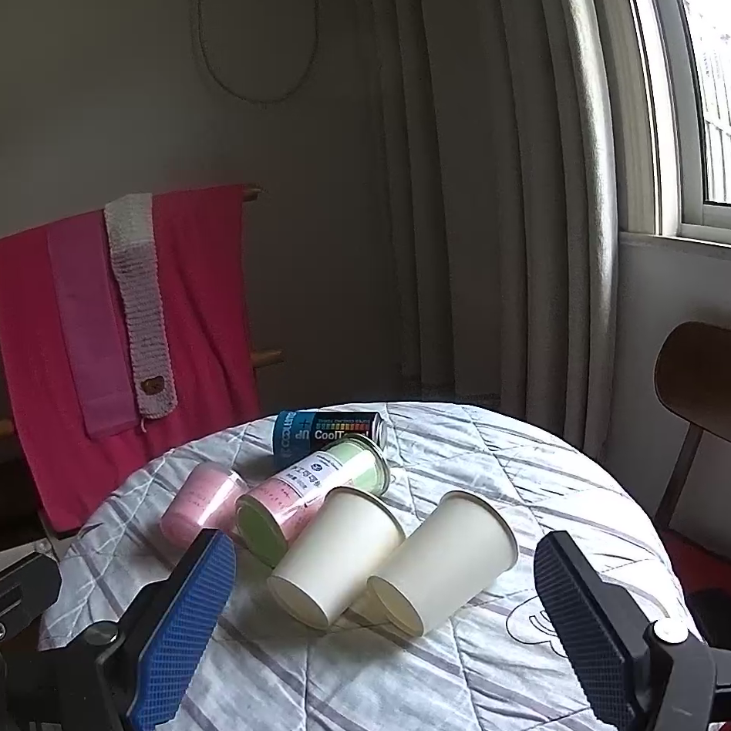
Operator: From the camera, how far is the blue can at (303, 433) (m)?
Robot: 0.479 m.
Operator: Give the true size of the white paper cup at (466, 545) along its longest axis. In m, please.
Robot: 0.095 m.
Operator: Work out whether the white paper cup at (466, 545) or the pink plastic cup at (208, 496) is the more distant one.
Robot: The pink plastic cup.
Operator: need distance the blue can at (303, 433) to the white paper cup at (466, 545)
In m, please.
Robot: 0.239 m.
